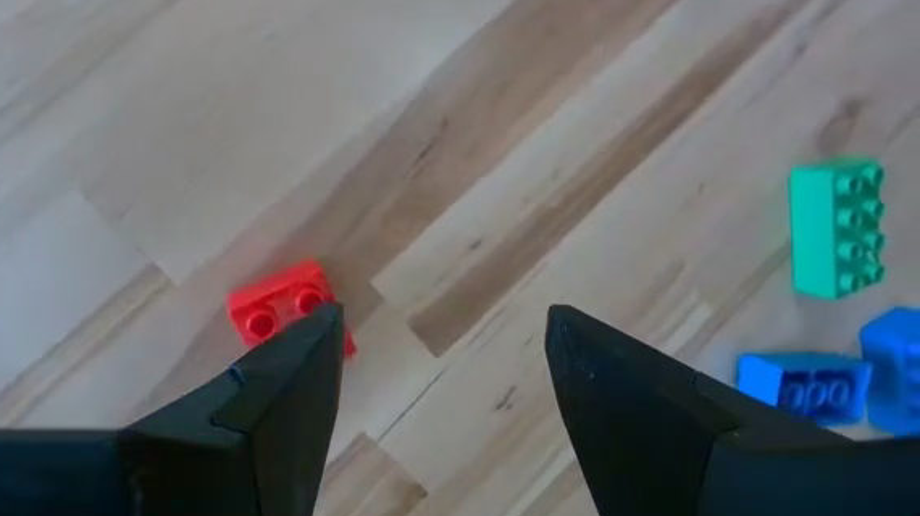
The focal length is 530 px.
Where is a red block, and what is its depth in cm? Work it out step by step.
Pixel: (271, 302)
Edge pixels: (235, 323), (324, 279)
Apparent size = √((324 - 235)² + (323 - 279)²) = 99 px
Actual size ≈ 3.1 cm
Depth = focal length × actual size / apparent size = 530 × 3.1 / 99 = 16.6 cm
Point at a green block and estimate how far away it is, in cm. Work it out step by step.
Pixel: (835, 203)
Edge pixels: (836, 160), (836, 297)
Apparent size = 297 - 160 = 137 px
Actual size ≈ 6.5 cm
Depth = focal length × actual size / apparent size = 530 × 6.5 / 137 = 25.1 cm
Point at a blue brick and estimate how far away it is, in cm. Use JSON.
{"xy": [814, 382], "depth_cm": 25.2}
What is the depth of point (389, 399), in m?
0.204
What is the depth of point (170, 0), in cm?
15.8
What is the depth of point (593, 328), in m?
0.094
